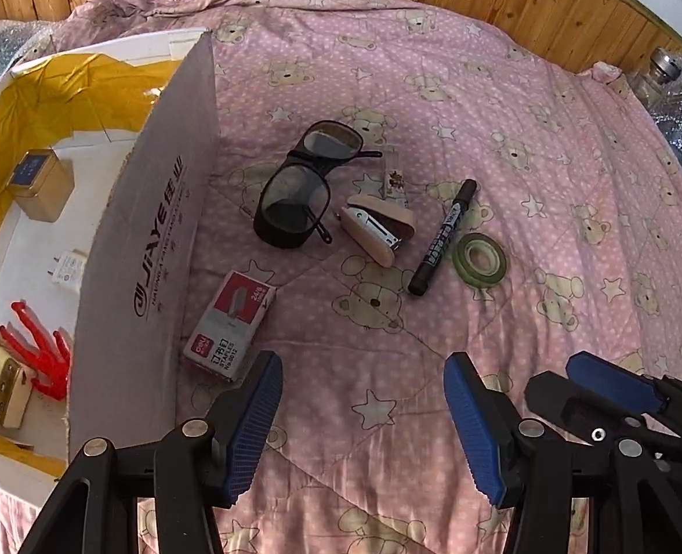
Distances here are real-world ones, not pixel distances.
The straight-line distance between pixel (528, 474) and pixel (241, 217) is 26 cm.
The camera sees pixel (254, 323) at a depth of 23 cm.
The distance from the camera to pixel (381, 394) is 23 cm.
